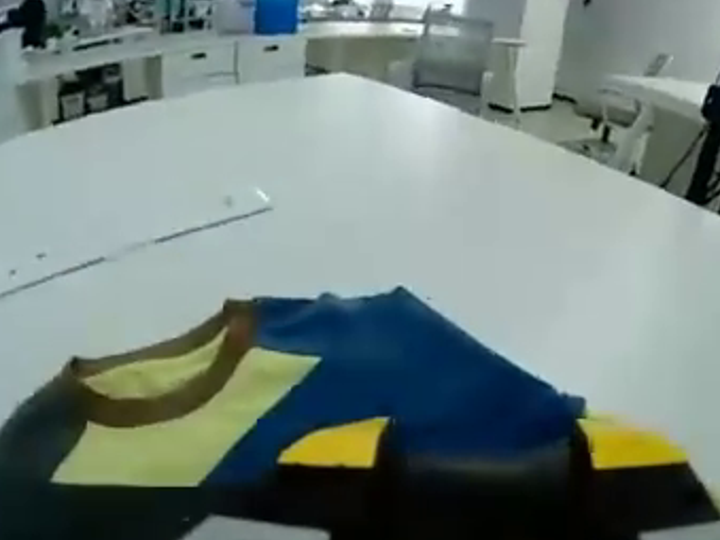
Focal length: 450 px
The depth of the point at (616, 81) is 1.701 m.
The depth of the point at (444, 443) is 0.203 m.
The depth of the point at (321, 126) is 0.656 m.
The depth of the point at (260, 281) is 0.328 m.
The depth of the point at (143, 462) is 0.193 m.
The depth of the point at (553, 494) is 0.167 m.
